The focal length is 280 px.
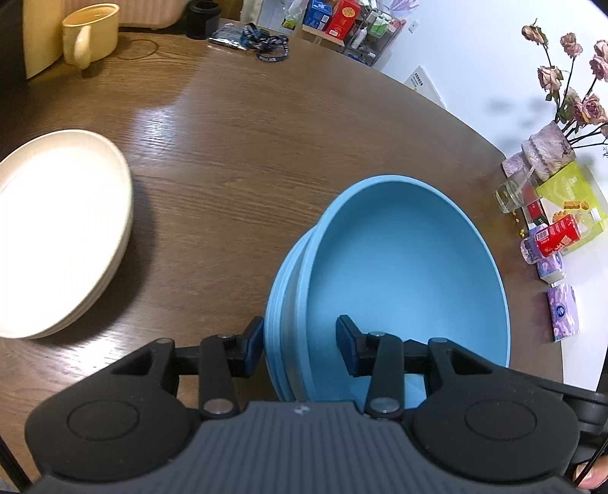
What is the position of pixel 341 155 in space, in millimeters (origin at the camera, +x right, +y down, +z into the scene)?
(51, -131, 366)

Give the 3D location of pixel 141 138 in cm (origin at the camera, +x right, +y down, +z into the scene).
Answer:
(-17.9, -12.7, 25.8)

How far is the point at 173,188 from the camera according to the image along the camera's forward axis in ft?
0.83

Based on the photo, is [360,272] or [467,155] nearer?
[360,272]

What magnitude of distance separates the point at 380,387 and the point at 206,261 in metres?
0.20

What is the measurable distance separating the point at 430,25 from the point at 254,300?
1.82m

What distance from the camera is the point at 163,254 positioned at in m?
0.23

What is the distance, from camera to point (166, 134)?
0.893 ft

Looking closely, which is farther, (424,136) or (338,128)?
(424,136)

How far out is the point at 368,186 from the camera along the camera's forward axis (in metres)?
0.13

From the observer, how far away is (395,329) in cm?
17.9

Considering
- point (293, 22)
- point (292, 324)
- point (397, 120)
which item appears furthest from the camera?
point (293, 22)

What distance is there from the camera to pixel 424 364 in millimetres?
95

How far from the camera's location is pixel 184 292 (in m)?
0.22

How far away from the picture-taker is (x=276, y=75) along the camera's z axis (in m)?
0.39

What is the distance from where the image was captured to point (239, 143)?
306 mm

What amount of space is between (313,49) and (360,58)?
1647 mm

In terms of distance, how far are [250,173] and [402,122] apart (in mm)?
353

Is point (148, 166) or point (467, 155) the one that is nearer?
point (148, 166)

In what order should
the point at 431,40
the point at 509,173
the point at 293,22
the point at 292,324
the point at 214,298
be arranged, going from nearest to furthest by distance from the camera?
the point at 292,324, the point at 214,298, the point at 509,173, the point at 431,40, the point at 293,22

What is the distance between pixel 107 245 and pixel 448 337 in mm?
270

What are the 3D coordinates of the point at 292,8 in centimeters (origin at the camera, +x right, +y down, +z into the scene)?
(-9.0, -185.0, 155.5)

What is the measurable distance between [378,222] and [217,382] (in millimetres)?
127
